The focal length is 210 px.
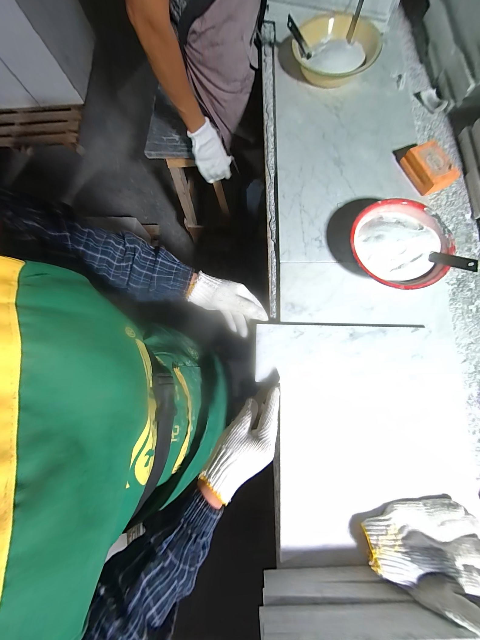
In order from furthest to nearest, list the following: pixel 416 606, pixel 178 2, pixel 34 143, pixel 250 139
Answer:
pixel 34 143 > pixel 250 139 > pixel 178 2 > pixel 416 606

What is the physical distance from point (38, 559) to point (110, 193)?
1.907 metres

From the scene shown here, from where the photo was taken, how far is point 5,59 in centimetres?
127.8

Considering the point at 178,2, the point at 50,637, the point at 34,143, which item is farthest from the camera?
the point at 34,143

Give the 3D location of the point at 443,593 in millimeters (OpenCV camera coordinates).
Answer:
(253, 339, 258)

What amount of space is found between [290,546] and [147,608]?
22.1cm

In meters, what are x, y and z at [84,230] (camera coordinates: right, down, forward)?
(-0.205, -0.119, 0.273)

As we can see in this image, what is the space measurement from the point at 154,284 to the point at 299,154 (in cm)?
41.6

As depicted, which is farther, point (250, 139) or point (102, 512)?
point (250, 139)

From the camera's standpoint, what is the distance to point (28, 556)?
114 millimetres

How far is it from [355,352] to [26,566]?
0.409 meters

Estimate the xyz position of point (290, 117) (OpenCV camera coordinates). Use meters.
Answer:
(0.114, -0.459, 0.465)

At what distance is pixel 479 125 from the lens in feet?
1.343

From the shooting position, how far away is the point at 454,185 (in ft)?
1.391

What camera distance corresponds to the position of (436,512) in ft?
1.006

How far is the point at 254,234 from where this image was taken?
117.7 cm

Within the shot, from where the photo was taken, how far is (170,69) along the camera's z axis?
1.434 feet

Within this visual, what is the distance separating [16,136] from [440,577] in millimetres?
2760

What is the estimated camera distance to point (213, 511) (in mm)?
253

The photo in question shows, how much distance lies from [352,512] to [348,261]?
425 millimetres

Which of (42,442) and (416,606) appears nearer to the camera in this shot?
(42,442)

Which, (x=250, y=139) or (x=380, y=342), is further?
(x=250, y=139)

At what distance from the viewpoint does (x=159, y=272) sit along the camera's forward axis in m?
0.319
